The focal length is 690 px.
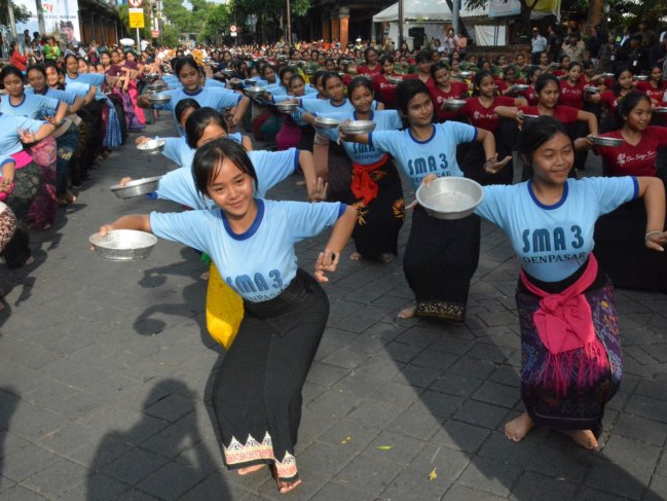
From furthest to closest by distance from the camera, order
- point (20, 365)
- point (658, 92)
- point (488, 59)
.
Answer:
point (488, 59) → point (658, 92) → point (20, 365)

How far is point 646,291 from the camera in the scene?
5.67 metres

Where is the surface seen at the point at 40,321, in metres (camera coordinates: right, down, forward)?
(-2.33, 0.56, 5.54)

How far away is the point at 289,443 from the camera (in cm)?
317

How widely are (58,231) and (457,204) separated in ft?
20.2

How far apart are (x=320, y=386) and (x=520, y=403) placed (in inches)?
47.4

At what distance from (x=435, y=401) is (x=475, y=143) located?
363 cm

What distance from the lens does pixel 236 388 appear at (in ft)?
10.3

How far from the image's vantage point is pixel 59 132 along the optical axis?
7913 mm

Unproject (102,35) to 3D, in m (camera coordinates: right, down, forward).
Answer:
(-23.09, -21.46, 69.62)

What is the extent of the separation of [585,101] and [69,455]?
31.2 feet

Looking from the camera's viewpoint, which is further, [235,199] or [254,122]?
[254,122]

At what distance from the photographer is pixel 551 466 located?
11.1 feet

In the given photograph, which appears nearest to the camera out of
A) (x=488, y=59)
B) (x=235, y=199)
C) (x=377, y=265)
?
(x=235, y=199)

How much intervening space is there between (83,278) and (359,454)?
3.98m

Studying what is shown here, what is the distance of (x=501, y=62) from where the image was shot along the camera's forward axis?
815 inches

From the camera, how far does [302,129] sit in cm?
967

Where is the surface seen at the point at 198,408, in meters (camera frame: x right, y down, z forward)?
(-0.79, 0.93, 4.09)

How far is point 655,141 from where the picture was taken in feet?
18.3

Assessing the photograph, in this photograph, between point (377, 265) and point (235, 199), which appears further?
point (377, 265)

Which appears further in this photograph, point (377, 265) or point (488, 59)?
point (488, 59)

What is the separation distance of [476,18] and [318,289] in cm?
2949

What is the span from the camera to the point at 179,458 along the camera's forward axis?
362 centimetres
